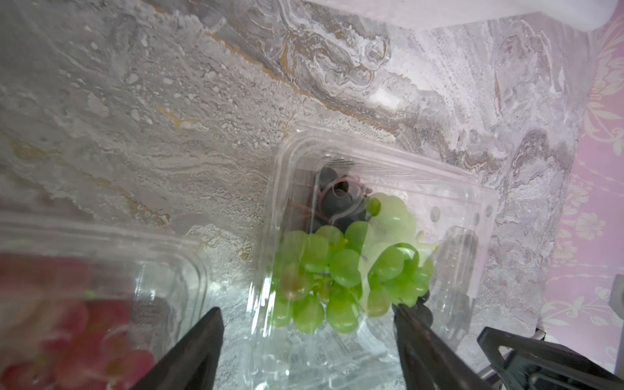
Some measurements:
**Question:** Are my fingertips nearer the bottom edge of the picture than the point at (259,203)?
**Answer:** yes

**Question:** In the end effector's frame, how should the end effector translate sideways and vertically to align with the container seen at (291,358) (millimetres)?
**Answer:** left 16 millimeters, then down 114 millimeters

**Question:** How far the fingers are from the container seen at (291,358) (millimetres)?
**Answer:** 123 millimeters

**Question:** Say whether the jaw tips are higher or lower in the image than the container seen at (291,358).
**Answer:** higher

